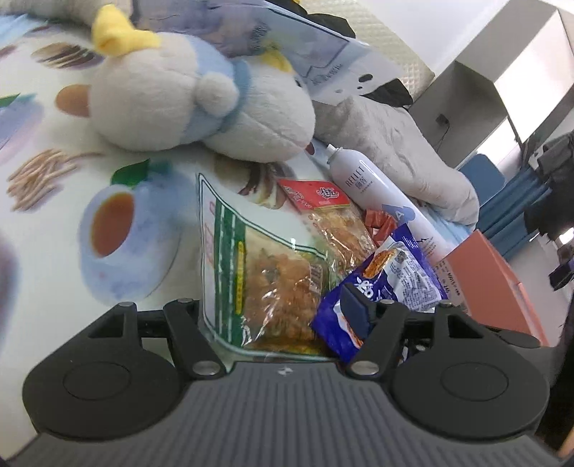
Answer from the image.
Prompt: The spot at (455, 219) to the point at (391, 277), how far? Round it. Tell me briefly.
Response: Roughly 69cm.

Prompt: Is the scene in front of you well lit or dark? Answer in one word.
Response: Lit

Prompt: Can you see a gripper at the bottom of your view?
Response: Yes, a black gripper is visible along the bottom of the view.

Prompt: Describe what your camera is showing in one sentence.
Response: A black gripper is close to several snack-style packets on a patterned surface, with a pale plush toy, a white cylindrical container and a pinkish-red box nearby.

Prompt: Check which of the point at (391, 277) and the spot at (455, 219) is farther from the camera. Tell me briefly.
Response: the spot at (455, 219)

